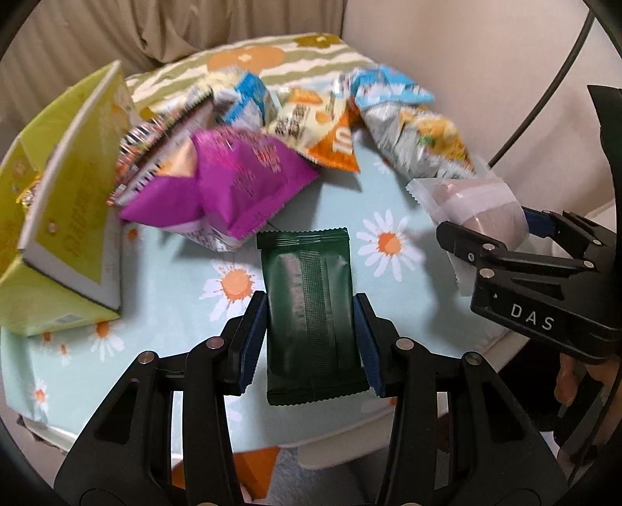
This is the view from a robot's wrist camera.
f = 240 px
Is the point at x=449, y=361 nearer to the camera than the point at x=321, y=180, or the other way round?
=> The point at x=449, y=361
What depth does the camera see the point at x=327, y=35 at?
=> ~88.5 cm
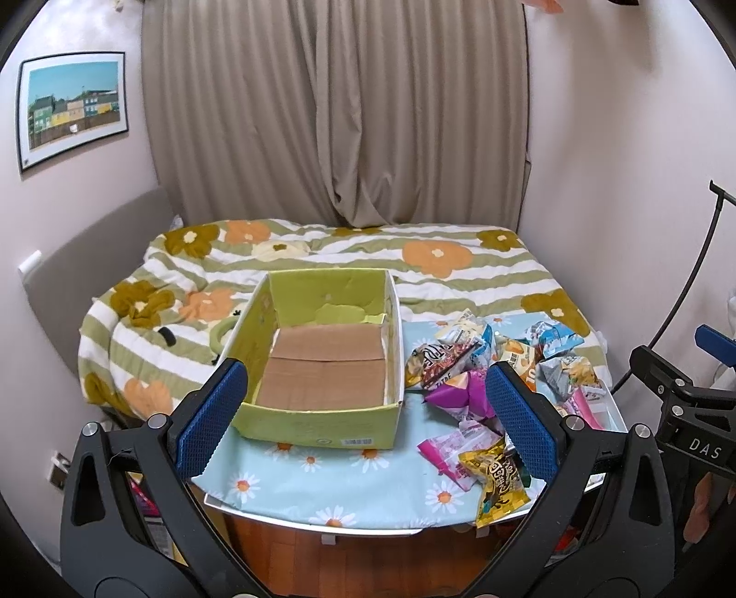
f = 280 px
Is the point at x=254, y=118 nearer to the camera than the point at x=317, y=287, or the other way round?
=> The point at x=317, y=287
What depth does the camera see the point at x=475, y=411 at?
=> ~36.5 cm
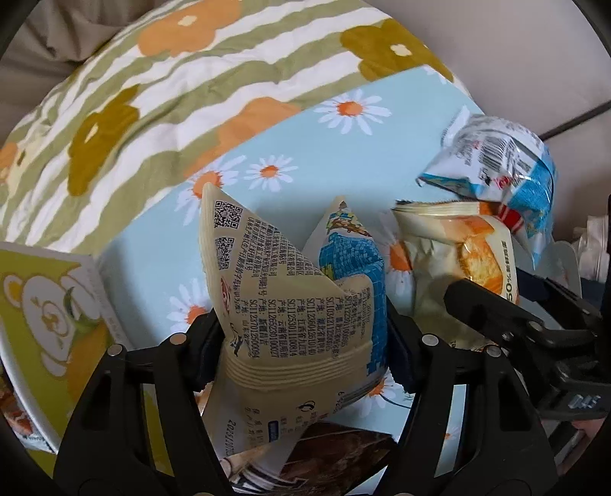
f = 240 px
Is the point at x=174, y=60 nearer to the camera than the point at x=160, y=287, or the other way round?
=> The point at x=160, y=287
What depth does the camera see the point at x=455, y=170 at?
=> ~15.3 cm
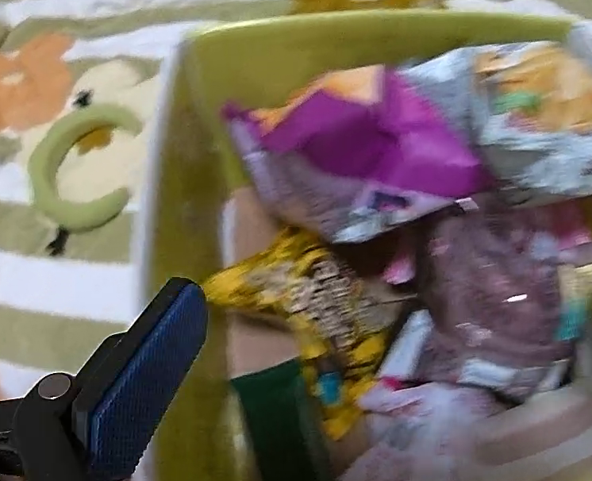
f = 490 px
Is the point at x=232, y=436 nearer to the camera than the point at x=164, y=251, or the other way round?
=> The point at x=164, y=251
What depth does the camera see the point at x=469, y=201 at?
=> ~24.6 cm
